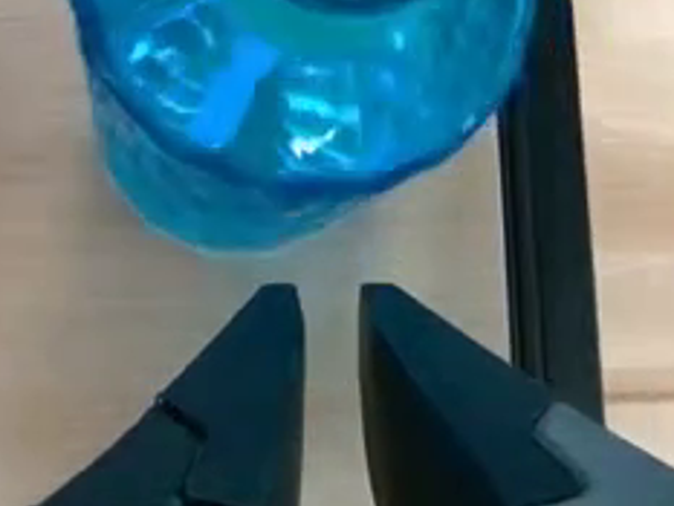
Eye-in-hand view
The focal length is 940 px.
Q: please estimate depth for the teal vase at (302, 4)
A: The camera is separated from the teal vase at (302, 4) by 98 mm.
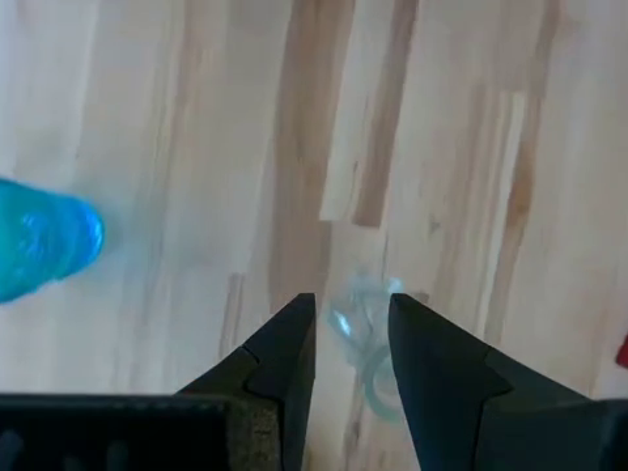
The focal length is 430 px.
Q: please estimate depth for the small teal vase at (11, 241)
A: The camera is separated from the small teal vase at (11, 241) by 222 mm.
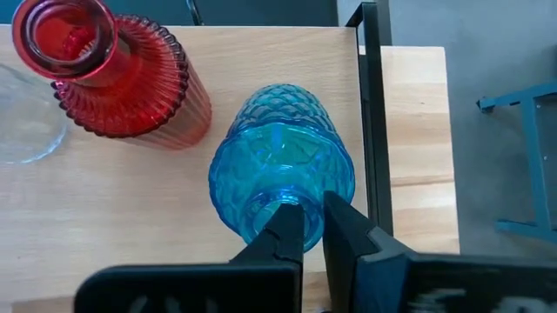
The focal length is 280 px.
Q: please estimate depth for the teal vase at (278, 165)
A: The camera is separated from the teal vase at (278, 165) by 105 mm.
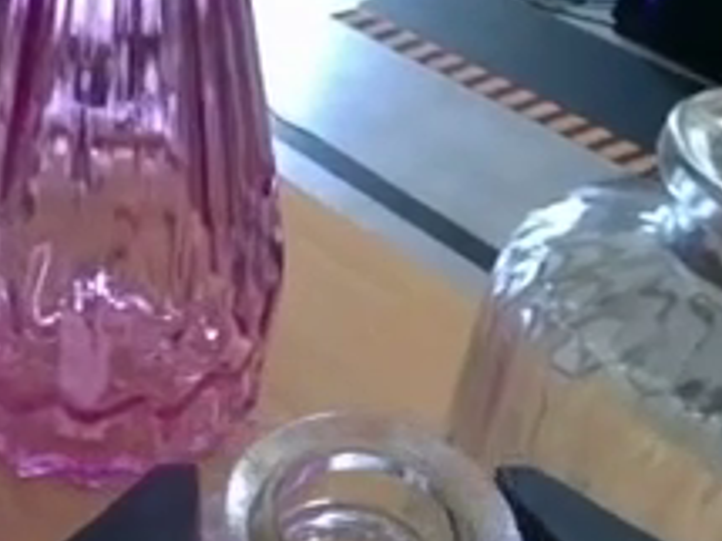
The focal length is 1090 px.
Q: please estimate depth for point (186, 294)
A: The camera is separated from point (186, 294) by 180 mm.
